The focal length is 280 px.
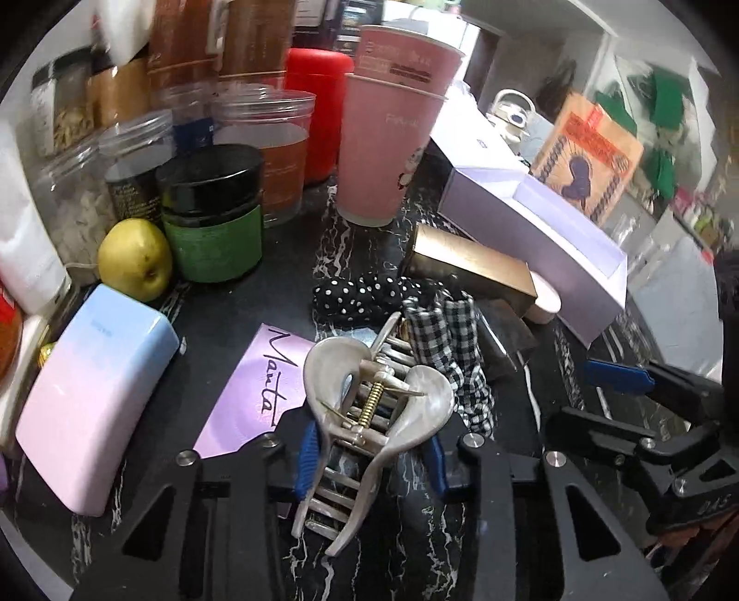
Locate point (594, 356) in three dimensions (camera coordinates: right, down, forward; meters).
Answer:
(0.225, 0.043, 0.215)

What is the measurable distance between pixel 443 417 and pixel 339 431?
0.035 metres

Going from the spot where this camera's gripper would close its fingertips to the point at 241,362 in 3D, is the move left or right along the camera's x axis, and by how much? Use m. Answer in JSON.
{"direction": "left", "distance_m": 0.063}

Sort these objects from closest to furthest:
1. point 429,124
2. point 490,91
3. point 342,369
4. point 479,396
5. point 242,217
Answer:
1. point 342,369
2. point 479,396
3. point 242,217
4. point 429,124
5. point 490,91

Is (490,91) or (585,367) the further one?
(490,91)

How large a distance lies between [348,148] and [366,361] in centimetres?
18.0

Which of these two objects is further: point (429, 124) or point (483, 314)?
point (429, 124)

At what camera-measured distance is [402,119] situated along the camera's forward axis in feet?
0.555

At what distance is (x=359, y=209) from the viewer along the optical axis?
239 millimetres

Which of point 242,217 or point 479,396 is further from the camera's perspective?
point 242,217

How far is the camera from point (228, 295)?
0.566 ft

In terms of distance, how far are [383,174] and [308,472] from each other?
0.692ft

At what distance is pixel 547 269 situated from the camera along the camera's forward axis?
230 mm

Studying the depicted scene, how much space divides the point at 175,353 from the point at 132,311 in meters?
0.038

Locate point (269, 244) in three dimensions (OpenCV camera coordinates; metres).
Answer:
(-0.079, -0.054, 0.212)

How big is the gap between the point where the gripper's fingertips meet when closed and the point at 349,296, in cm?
6.0

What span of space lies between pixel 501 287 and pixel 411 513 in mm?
154

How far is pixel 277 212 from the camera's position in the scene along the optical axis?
0.719ft

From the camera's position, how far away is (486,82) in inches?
98.14

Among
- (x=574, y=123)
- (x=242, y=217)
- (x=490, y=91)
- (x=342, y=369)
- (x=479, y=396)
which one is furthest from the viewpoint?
(x=490, y=91)

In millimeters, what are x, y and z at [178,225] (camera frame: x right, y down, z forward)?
(-111, -51, 133)

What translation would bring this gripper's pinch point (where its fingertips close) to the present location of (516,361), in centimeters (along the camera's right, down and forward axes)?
(9.0, -0.6, 2.3)

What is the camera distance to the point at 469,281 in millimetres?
187

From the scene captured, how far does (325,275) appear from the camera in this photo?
203mm

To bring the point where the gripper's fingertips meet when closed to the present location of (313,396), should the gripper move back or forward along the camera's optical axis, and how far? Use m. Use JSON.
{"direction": "back", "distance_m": 0.039}

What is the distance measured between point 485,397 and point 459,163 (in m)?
0.254

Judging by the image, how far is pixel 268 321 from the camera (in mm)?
167
